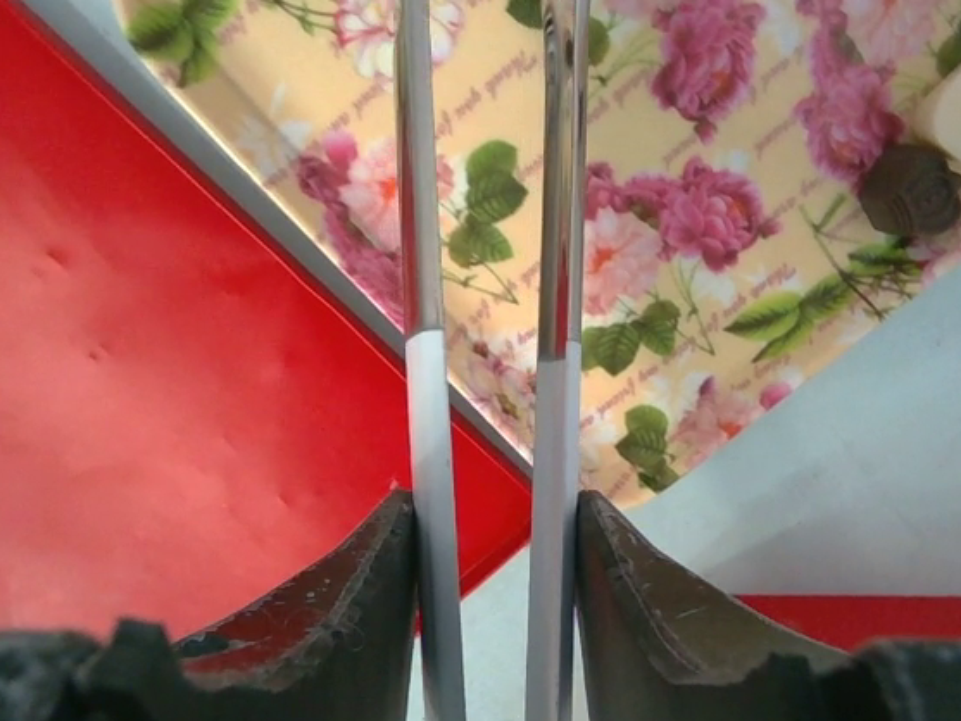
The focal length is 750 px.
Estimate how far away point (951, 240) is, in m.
0.227
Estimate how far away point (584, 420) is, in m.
0.248
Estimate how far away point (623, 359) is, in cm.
24.1
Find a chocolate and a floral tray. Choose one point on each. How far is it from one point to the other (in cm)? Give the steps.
Chocolate: pixel (910, 185), depth ≈ 21.4 cm
Floral tray: pixel (753, 95), depth ≈ 21.2 cm
Offset across the image ≈ 5.3 cm
Depth offset = 21.4 - 21.2 = 0.2 cm
Straight-line distance = √(offset across the image² + depth offset²) = √(5.3² + 0.2²) = 5.3 cm
